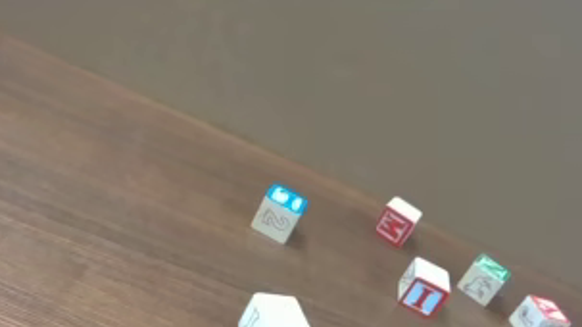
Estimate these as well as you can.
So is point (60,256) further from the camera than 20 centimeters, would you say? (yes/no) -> yes
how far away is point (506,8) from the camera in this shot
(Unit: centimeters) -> 56.8 centimeters
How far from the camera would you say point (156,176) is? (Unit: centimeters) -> 49.4 centimeters
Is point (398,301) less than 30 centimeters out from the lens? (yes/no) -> no
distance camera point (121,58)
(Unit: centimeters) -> 61.0 centimeters
